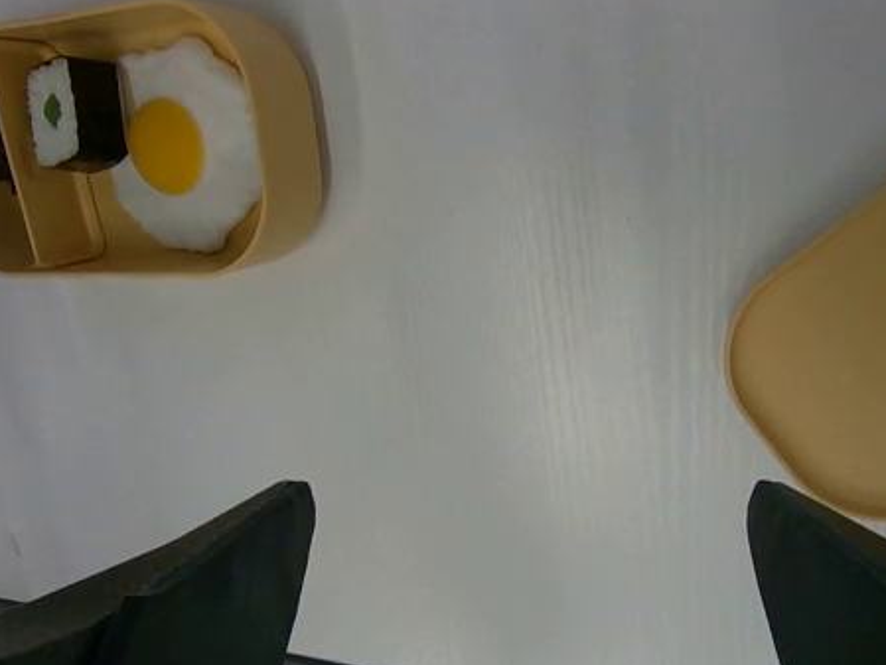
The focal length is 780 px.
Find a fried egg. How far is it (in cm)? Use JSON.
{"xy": [188, 178], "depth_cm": 32.9}
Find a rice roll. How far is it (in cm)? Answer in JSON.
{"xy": [75, 93], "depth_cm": 31.1}
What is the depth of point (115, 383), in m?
0.406
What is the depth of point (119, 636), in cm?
8.2
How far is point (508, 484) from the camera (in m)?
0.336
